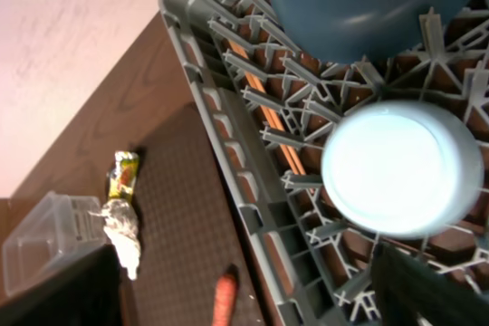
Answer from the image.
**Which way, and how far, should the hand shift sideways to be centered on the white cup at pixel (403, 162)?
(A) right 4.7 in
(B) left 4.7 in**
A

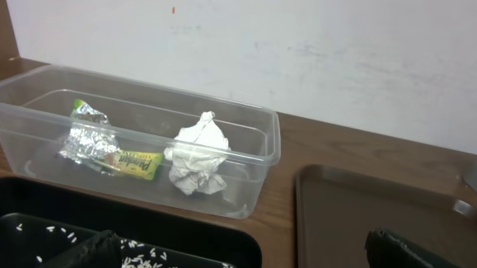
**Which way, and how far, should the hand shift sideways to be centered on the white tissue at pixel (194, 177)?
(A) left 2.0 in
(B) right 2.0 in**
A

